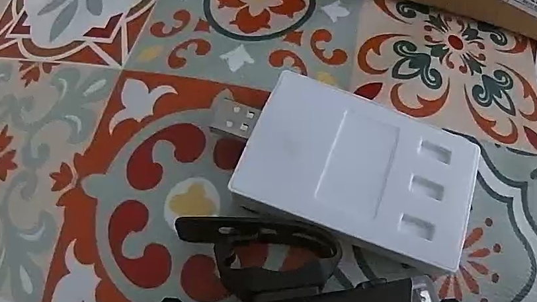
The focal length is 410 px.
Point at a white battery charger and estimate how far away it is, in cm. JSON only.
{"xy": [330, 158], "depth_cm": 12.6}
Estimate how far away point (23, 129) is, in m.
0.135
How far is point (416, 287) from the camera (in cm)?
10.6
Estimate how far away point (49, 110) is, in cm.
13.9
